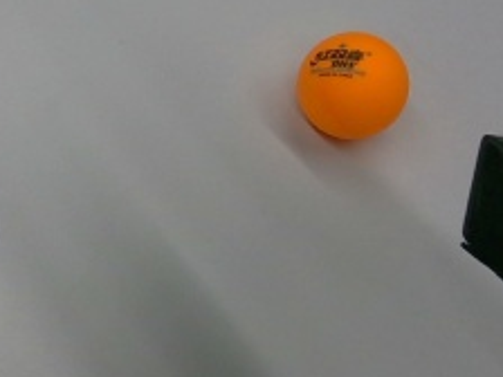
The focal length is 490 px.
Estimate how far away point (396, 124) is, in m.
0.20
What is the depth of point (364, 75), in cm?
16.3
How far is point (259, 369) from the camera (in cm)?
15.0
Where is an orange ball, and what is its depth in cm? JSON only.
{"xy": [351, 88], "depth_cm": 16.3}
